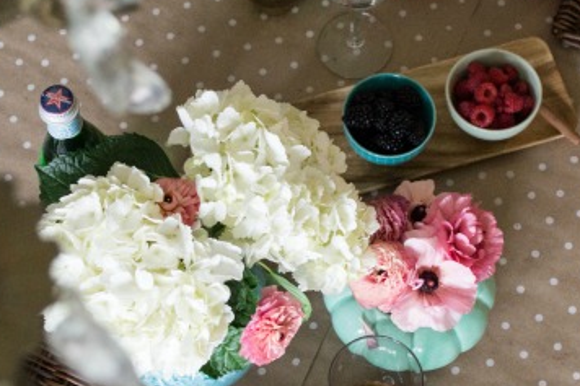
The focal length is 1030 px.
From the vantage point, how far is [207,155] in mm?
855

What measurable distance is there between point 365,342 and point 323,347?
10cm

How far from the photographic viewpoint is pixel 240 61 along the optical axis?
1245 millimetres

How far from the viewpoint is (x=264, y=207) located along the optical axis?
0.84 m

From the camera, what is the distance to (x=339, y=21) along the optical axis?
4.12 ft

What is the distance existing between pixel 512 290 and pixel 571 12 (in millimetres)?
346

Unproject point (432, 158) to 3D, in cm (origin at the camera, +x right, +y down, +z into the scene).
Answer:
(16, -4, 117)

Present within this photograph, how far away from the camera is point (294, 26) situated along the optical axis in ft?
4.15

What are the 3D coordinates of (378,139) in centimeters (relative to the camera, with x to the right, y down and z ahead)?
(10, -6, 112)

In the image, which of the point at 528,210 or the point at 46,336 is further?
the point at 528,210

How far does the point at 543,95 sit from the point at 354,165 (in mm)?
241

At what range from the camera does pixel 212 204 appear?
2.78ft

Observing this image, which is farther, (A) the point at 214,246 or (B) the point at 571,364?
(B) the point at 571,364

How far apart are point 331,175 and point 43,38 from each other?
0.51 meters

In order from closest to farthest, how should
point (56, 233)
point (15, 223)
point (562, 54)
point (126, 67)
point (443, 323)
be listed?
point (126, 67), point (15, 223), point (56, 233), point (443, 323), point (562, 54)

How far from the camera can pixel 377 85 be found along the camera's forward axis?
115 cm

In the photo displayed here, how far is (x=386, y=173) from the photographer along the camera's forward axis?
1158mm

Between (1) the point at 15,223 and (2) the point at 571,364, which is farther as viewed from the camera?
(2) the point at 571,364

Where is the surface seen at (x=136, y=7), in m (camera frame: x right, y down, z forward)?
(-0.05, -0.06, 0.33)

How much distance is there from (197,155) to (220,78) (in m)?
0.39

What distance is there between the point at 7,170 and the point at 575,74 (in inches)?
26.8

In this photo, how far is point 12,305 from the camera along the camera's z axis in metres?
0.36

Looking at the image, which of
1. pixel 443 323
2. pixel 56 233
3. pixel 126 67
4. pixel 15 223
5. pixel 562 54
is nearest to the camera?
pixel 126 67
